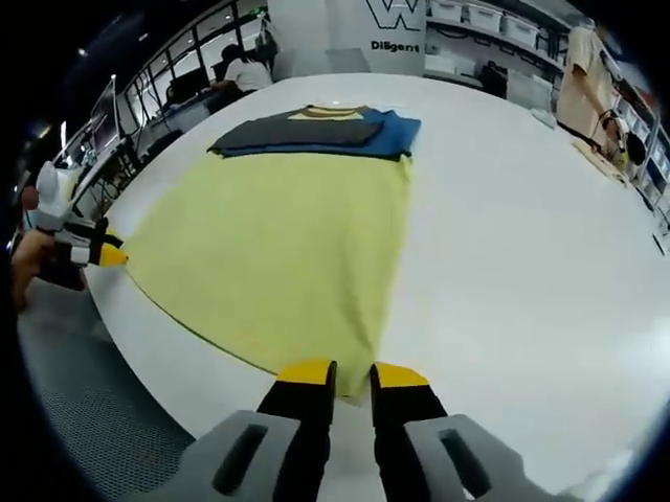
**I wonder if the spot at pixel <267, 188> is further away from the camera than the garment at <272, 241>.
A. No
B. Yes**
B

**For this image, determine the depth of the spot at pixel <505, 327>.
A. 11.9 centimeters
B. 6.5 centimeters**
A

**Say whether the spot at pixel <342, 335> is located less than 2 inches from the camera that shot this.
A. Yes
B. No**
B

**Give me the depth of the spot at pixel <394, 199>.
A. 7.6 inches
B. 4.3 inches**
A

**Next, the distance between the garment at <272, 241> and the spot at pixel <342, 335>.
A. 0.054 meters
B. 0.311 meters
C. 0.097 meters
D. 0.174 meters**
C

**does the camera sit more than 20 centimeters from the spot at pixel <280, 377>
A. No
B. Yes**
A

